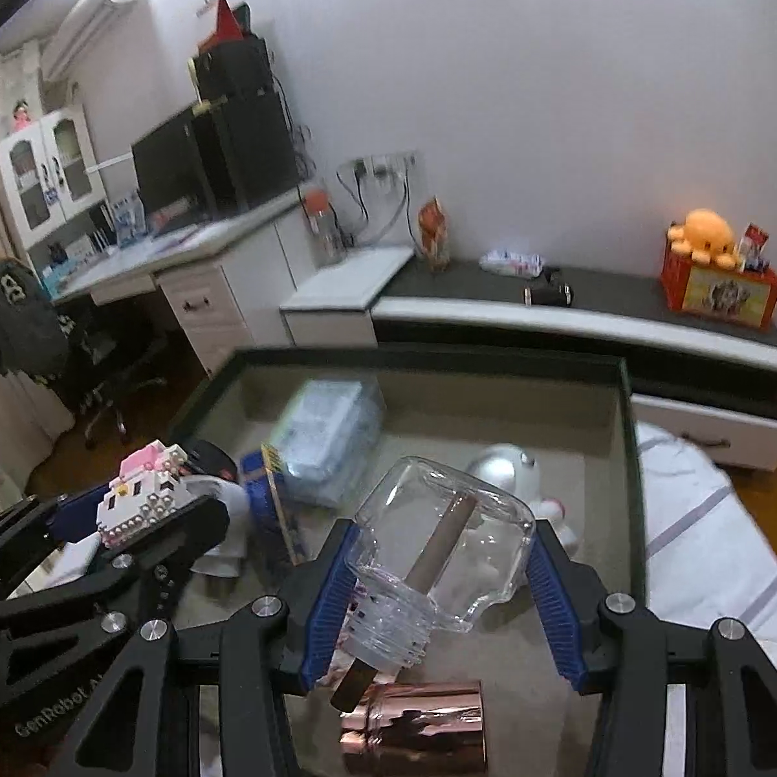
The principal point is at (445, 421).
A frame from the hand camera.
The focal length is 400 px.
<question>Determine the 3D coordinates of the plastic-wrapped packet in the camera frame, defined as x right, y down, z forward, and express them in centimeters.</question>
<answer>-6.3, 0.2, 23.0</answer>
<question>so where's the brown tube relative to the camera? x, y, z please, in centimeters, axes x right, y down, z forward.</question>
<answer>0.1, 3.4, 11.1</answer>
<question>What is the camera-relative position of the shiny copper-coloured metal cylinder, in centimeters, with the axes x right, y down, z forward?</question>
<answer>-0.8, 10.3, 10.8</answer>
